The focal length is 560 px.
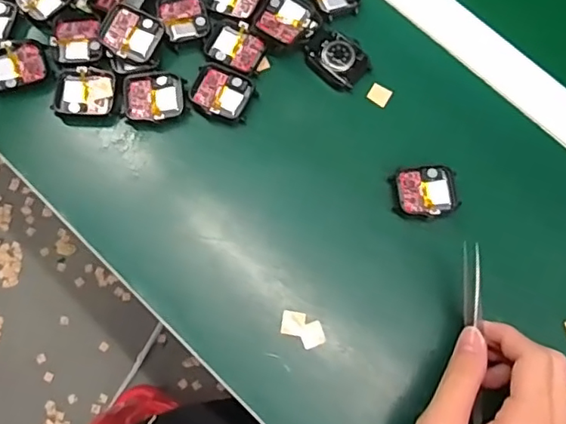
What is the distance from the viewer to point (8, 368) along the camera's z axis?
1.050 m

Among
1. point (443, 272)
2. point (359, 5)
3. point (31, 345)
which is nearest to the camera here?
point (443, 272)

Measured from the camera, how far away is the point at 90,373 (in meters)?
1.051

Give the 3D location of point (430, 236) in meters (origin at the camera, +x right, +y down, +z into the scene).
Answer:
(0.107, 0.018, 0.405)

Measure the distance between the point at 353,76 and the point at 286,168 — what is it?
87mm

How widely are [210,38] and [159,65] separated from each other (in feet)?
0.145

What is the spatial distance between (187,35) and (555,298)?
0.329m

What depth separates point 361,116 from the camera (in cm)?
42.2

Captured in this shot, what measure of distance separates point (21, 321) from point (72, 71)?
0.809 metres

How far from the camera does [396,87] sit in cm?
42.8

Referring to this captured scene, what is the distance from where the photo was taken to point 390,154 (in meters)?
0.417

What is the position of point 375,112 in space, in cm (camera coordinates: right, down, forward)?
(7.0, -7.5, 42.4)

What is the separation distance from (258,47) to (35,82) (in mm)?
166

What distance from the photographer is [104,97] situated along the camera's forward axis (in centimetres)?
40.8

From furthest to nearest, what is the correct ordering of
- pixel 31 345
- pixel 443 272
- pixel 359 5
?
1. pixel 31 345
2. pixel 359 5
3. pixel 443 272

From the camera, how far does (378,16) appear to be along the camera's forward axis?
17.33 inches

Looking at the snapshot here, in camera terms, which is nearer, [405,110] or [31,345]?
[405,110]

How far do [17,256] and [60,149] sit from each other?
0.804 m

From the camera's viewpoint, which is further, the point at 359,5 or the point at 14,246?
the point at 14,246

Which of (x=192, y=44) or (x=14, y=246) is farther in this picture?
(x=14, y=246)

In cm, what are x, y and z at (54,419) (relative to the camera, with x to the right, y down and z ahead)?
(-42.0, 38.1, 102.7)

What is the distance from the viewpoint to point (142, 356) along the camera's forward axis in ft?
3.457

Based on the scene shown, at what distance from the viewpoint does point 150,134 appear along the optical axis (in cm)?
41.0
